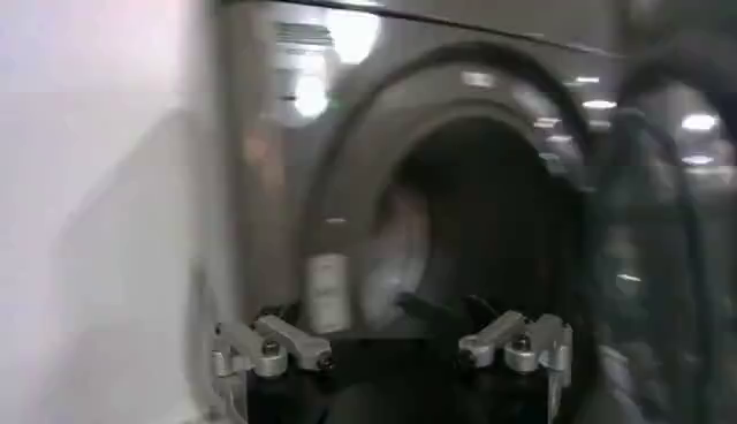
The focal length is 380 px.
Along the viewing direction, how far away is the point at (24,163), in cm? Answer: roughly 87.4 centimetres
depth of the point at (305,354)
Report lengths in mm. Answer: roughly 137 millimetres
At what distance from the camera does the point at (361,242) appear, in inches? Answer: roughly 16.6 inches
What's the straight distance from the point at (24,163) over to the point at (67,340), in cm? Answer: roughly 43.3 centimetres
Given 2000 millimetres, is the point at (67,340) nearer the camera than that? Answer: yes
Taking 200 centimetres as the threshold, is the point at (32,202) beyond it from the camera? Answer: no
